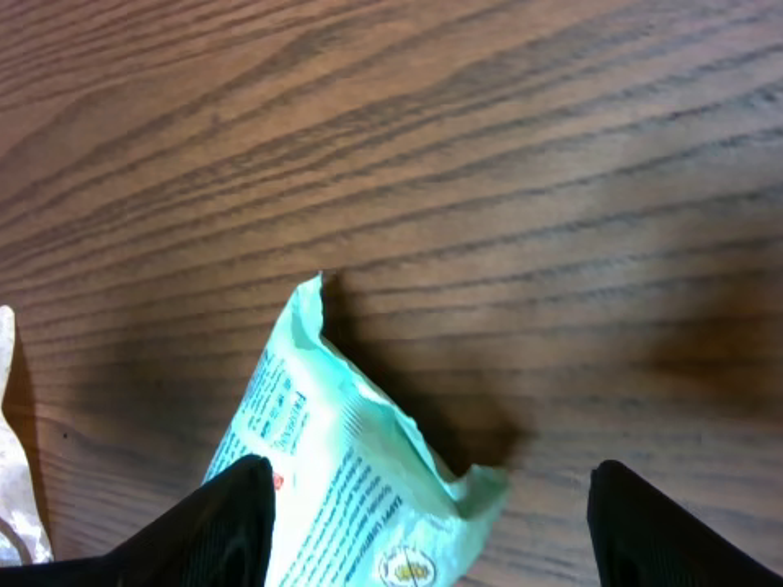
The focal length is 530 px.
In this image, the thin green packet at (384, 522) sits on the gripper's left.
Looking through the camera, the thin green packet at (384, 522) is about 12 cm away.
